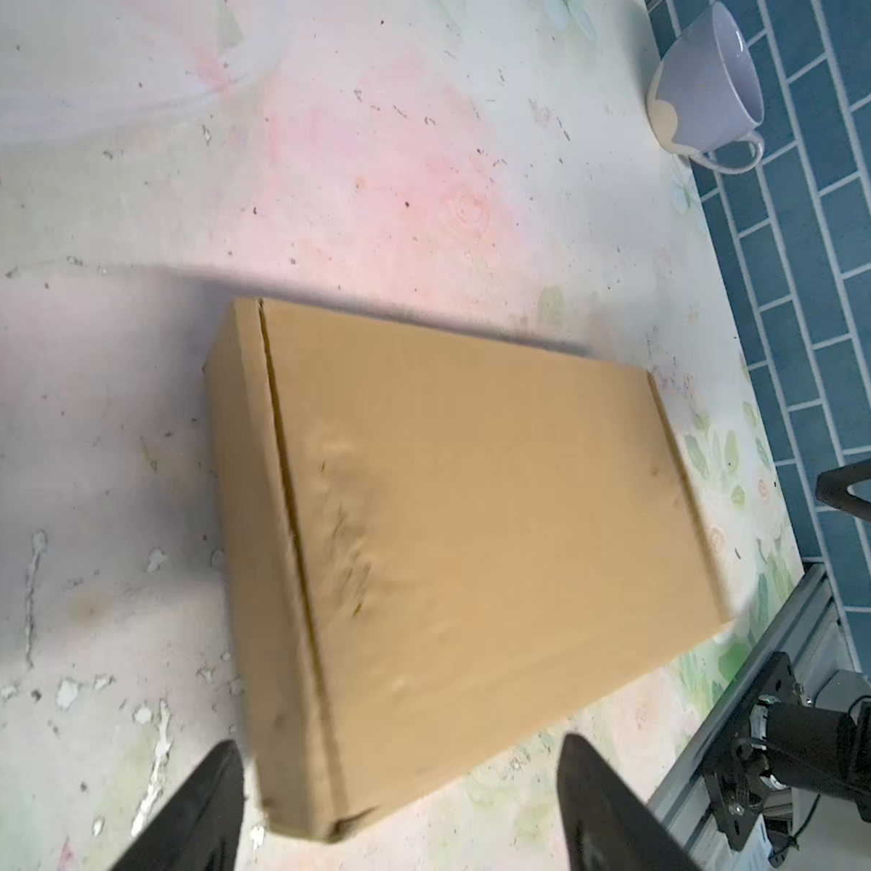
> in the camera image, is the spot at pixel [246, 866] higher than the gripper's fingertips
no
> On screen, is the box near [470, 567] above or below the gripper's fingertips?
above
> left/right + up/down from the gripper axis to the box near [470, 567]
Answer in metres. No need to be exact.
0.03 m to the right and 0.03 m down
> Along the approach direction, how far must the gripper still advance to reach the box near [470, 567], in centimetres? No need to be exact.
10 cm
